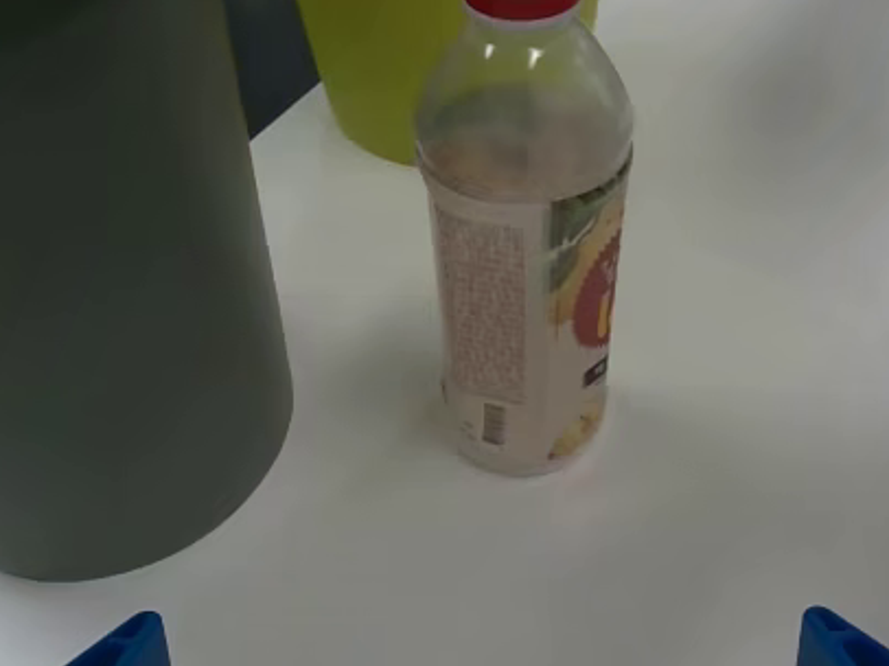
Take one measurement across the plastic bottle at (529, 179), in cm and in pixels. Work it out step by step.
Physical size ≈ 6.1 cm
Edges: (425, 179), (627, 179)
Size in the image = 627 - 425 = 202 px
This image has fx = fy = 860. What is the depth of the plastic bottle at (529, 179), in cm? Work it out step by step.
Distance = focal length · physical size / size in the image = 860 · 6.1 / 202 = 26.0 cm
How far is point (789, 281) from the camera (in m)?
0.426
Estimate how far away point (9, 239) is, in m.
0.212
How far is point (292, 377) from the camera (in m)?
0.400
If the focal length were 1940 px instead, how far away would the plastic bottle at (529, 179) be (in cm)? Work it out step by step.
Distance = focal length · physical size / size in the image = 1940 · 6.1 / 202 = 58.6 cm
